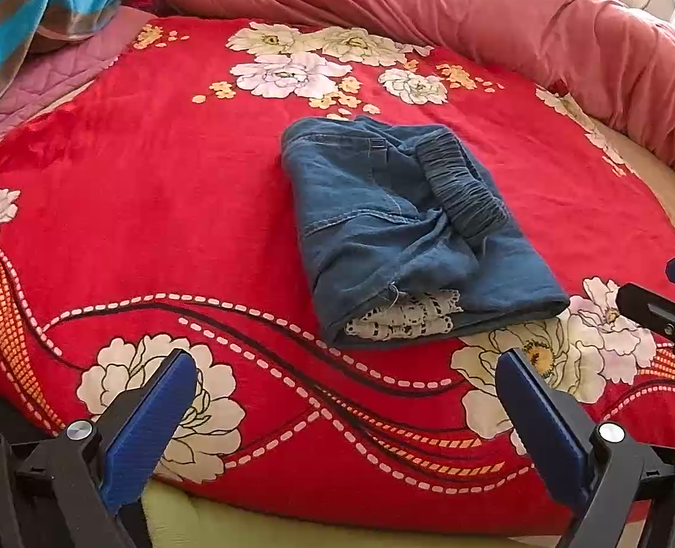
Operator: Give a pixel on the blue denim pants, and its distance along the optical axis in meters. Answer none if you can't see it.
Robot: (405,225), 0.208 meters
Operator: What depth would a depth sensor at the camera report for the red flowered blanket at pixel (133,205)? Answer none if you can't see it.
Robot: Along the camera's viewing axis, the red flowered blanket at pixel (133,205) is 0.259 meters out.
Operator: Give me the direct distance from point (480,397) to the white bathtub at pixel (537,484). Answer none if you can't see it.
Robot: none
Operator: Tell me the distance from the camera to point (43,156).
Robot: Looking through the camera, point (43,156) is about 0.287 meters away.
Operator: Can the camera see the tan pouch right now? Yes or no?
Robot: no
Operator: i need the depth for point (342,3)
Robot: The distance between the lens and point (342,3) is 0.559 meters.
Operator: Where in the image do you see the rolled pink-red quilt, and how far from the camera (in meters)? Answer none if you can't see it.
Robot: (495,13), 0.525 meters
